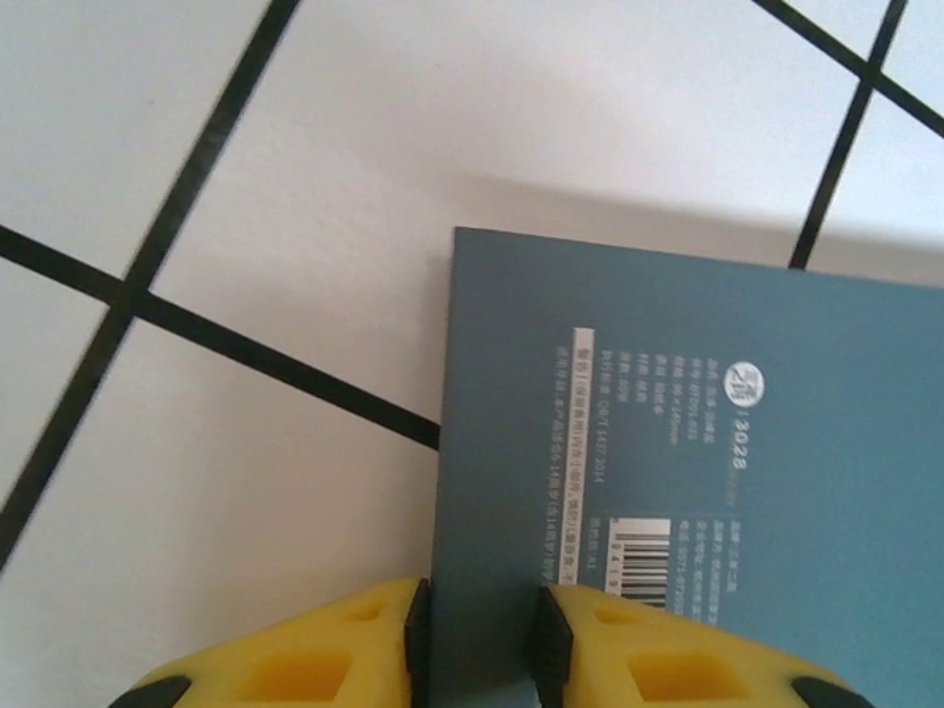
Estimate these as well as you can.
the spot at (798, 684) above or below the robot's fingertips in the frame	Below.
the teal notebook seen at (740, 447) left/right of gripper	Right.
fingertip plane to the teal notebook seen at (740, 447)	16 mm.
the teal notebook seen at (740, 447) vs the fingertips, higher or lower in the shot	Higher.
